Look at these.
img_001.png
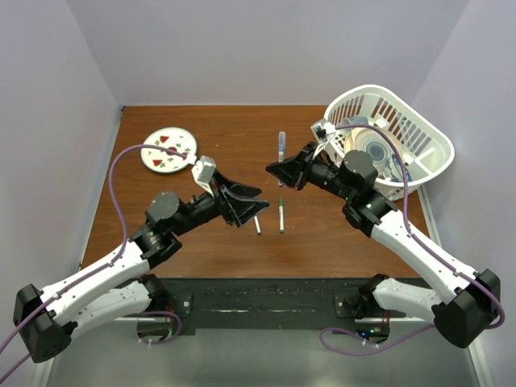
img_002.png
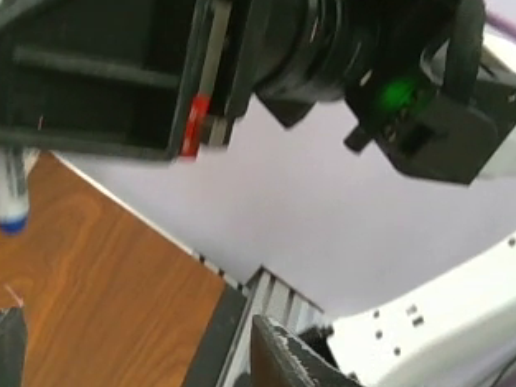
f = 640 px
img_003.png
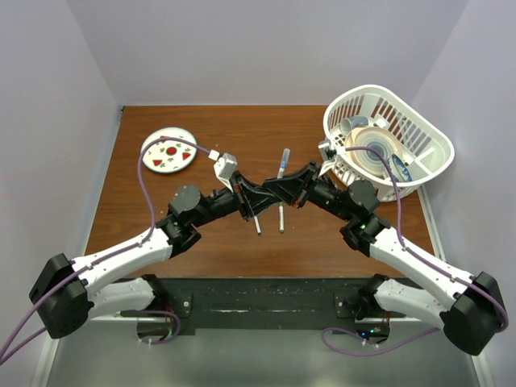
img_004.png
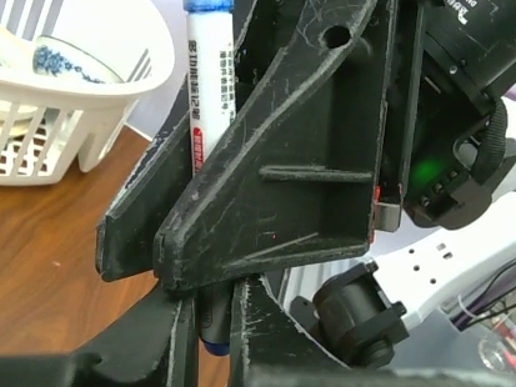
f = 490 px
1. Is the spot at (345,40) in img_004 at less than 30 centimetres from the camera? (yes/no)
Yes.
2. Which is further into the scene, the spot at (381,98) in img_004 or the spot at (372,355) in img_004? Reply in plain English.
Depth comparison of the spot at (381,98) in img_004 and the spot at (372,355) in img_004: the farther is the spot at (372,355) in img_004.
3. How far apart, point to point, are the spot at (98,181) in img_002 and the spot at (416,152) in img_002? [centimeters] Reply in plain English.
The actual distance between the spot at (98,181) in img_002 and the spot at (416,152) in img_002 is close to 60.2 centimetres.
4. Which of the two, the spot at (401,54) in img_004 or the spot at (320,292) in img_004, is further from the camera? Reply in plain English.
Between the spot at (401,54) in img_004 and the spot at (320,292) in img_004, the object deeper in the scene is the spot at (320,292) in img_004.
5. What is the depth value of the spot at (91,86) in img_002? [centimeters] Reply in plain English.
The distance between the camera and the spot at (91,86) in img_002 comes out to 17.6 centimetres.
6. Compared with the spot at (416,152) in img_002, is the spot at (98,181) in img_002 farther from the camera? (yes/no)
Yes.
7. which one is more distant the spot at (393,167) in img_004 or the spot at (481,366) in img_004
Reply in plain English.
Between the spot at (393,167) in img_004 and the spot at (481,366) in img_004, the more distant from the lens is the spot at (481,366) in img_004.
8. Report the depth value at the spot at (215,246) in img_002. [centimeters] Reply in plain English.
In camera coordinates, the spot at (215,246) in img_002 has a depth of 83.3 centimetres.
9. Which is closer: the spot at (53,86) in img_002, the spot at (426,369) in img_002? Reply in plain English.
Between the spot at (426,369) in img_002 and the spot at (53,86) in img_002, the nearer to the camera turns out to be the spot at (53,86) in img_002.
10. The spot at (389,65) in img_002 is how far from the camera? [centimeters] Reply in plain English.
The z-distance from the camera to the spot at (389,65) in img_002 is 28.9 centimetres.
